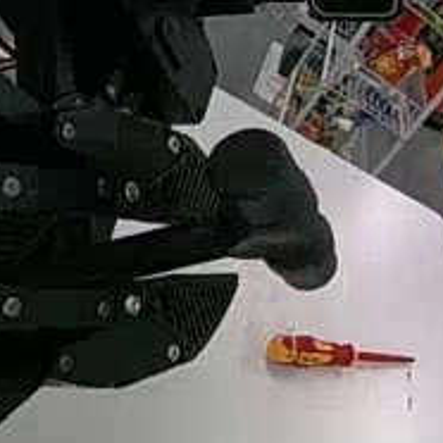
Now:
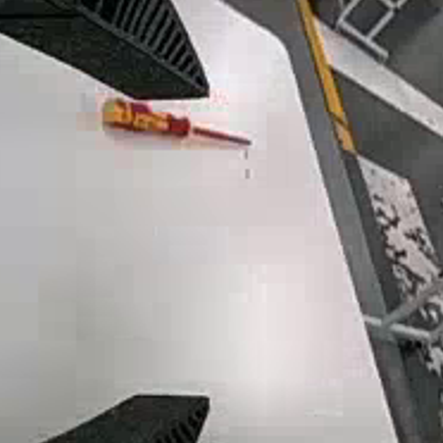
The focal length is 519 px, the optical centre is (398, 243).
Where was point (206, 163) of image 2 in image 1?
[368, 395]
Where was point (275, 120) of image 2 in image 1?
[439, 322]
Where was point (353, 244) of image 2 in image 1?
out of view
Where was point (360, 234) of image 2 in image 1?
out of view
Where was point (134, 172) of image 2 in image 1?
[294, 423]
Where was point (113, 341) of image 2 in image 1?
out of view
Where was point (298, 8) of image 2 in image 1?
out of view
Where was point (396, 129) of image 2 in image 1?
out of view
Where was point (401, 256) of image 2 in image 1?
out of view
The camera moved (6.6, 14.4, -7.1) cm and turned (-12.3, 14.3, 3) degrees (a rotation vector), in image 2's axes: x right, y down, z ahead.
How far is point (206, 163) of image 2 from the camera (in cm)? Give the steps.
Match in image 1: (368, 395)
Lens distortion: small
Without the rotation = (368, 395) rotated by (12.3, -14.3, -3) degrees = (242, 288)
Shift in y = 288 - 163 = 125 px
Pixels from centre = 288 - 243 = 45 px
Depth = (focal length * move down - pixels from centre * move ahead) / shift = (519 * 14.4 - 45 * (-7.1)) / 125 = (7473.6 - (-319.5)) / 125 = 7793.1 / 125 = 62.3 cm
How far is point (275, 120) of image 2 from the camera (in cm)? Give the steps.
Match in image 1: (439, 322)
Lens distortion: small
Without the rotation = (439, 322) rotated by (12.3, -14.3, -3) degrees = (309, 211)
Shift in y = 211 - 120 = 91 px
Pixels from centre = 211 - 243 = -32 px
Depth = (focal length * move down - pixels from centre * move ahead) / shift = (519 * 14.4 - (-32) * (-7.1)) / 91 = (7473.6 - 227.2) / 91 = 7246.4 / 91 = 79.6 cm
